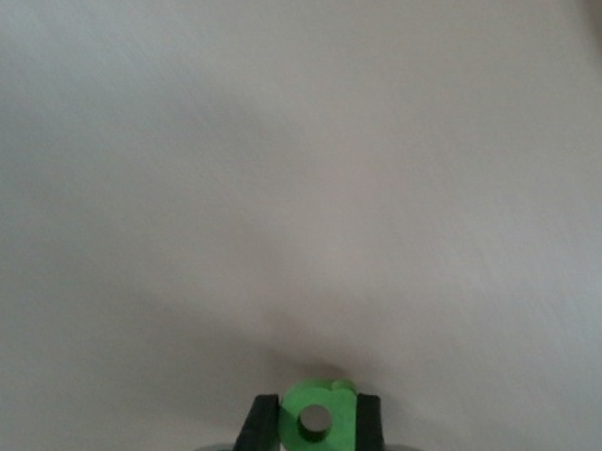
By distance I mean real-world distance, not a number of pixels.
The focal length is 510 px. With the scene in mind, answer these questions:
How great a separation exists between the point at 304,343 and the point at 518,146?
97 millimetres

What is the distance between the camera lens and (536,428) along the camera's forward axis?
0.541 ft

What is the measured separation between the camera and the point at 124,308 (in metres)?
0.17

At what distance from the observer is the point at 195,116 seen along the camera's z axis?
0.553 feet

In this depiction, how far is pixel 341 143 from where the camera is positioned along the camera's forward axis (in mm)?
166

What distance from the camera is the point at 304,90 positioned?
166mm

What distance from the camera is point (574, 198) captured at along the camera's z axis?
161mm

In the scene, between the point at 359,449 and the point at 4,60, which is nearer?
the point at 359,449

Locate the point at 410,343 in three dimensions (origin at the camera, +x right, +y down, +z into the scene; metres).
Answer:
(0.037, 0.040, 0.167)

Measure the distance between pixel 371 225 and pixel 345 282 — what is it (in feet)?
0.07

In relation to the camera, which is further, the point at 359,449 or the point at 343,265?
the point at 343,265

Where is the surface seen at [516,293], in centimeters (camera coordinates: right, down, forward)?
(7.3, 2.3, 16.4)

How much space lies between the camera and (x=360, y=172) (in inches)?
6.52

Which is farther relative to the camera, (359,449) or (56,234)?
(56,234)

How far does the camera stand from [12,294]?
0.575 ft

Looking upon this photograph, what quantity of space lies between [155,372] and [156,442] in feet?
0.08

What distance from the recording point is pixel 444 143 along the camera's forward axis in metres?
0.16

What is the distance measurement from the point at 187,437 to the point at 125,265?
0.06m

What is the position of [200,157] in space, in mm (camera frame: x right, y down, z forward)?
(-32, -22, 169)

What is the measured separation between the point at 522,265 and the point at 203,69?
0.404ft

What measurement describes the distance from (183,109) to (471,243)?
0.341ft
